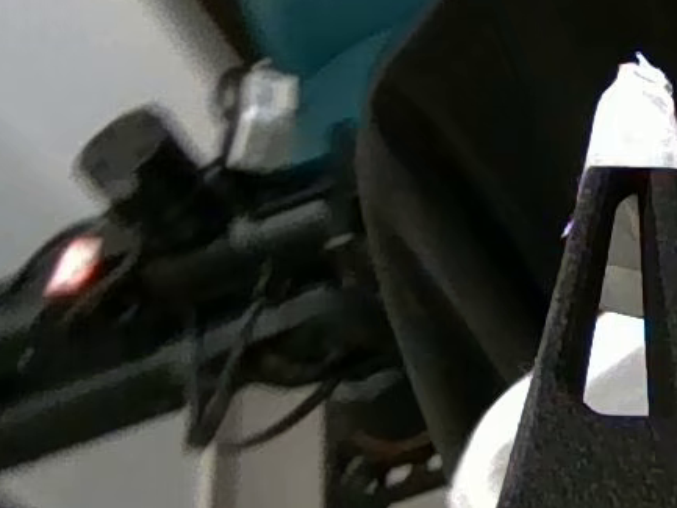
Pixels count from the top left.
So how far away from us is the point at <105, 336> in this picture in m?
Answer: 0.673 meters
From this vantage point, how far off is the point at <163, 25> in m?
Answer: 1.603 meters
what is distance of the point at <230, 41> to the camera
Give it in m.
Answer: 1.696 meters
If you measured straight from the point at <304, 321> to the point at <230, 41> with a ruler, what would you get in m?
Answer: 1.119 meters
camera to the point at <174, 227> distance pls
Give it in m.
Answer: 0.625 meters
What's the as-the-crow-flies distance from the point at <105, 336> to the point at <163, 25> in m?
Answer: 1.017 meters
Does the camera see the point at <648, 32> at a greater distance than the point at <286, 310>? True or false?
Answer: false
